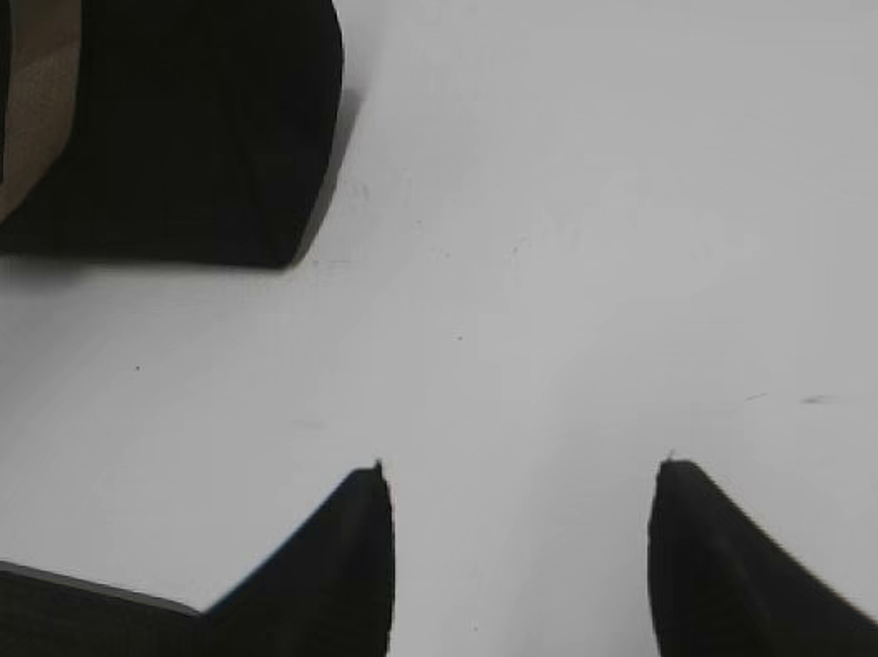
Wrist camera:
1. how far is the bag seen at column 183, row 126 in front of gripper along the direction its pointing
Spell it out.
Two hundred eighty-four millimetres
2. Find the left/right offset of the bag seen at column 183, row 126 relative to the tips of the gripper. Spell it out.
One hundred forty-nine millimetres left
